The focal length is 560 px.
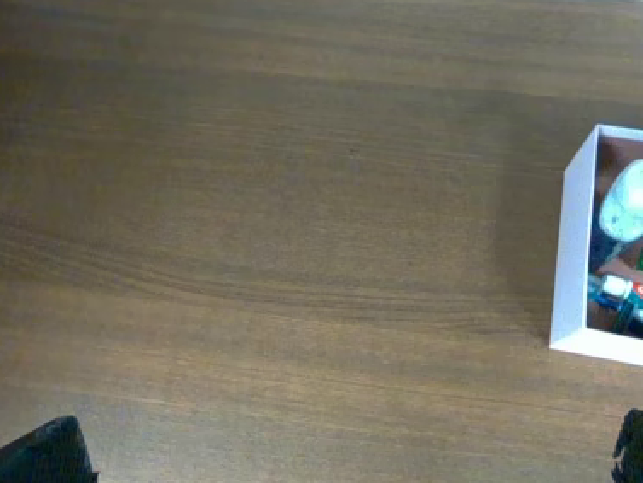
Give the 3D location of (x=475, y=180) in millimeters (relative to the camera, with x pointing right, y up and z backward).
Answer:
(162, 64, -572)

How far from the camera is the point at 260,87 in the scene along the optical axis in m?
0.642

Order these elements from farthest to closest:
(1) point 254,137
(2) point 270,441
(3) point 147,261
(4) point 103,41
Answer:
(4) point 103,41 > (1) point 254,137 > (3) point 147,261 > (2) point 270,441

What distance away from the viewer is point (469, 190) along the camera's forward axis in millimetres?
568

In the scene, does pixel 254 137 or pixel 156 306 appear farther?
pixel 254 137

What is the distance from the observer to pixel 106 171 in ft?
2.048

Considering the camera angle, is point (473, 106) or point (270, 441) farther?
point (473, 106)

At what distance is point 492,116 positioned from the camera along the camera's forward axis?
0.596 m

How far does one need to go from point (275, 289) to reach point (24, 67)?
0.422 metres

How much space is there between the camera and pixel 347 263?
55.5 cm

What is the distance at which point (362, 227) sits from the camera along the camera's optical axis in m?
0.567

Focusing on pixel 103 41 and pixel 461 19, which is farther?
pixel 103 41

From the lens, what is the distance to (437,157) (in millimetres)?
586

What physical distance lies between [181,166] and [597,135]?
0.421 m

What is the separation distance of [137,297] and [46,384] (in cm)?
11.5

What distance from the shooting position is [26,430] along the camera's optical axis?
534mm

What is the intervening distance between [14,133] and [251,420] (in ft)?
1.403

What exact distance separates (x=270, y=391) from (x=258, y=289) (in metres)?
0.101

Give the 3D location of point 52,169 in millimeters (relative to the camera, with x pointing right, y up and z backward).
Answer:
(-295, 79, -633)

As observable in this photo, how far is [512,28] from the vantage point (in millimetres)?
635

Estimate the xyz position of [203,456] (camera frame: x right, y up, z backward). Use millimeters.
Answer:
(-105, -194, -506)

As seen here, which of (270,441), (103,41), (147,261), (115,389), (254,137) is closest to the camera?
(270,441)

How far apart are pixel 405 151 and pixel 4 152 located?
0.449m
